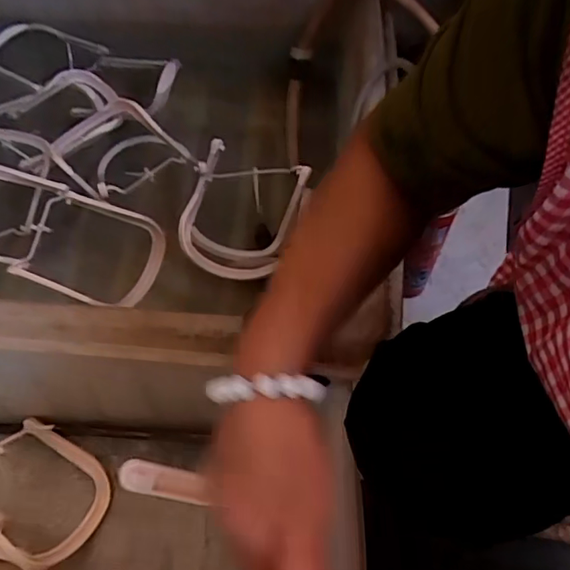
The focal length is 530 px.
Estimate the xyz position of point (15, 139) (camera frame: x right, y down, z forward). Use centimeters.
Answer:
(-48.2, -25.2, 93.4)

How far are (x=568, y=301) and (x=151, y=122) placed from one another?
84.5 centimetres

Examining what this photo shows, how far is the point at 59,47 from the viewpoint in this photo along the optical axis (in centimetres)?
113.1

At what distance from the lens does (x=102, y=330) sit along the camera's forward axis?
1.930 feet

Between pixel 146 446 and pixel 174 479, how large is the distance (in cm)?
38.1

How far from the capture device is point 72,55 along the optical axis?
3.692ft

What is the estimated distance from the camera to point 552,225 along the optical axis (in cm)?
25.9

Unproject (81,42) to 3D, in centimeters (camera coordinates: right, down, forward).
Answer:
(-42.8, -49.5, 112.0)

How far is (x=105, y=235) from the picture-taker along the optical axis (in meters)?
0.872

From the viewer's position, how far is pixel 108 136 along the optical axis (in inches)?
36.97

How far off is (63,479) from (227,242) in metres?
0.501

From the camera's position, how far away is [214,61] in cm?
121.0

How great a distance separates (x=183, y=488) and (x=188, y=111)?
0.867 m

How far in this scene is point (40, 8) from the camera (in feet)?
3.954

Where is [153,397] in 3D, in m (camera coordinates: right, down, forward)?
(-0.183, 0.157, 0.696)

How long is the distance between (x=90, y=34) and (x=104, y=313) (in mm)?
918

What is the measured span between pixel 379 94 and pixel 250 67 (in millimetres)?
427

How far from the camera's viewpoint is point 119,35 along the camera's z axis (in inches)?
48.88
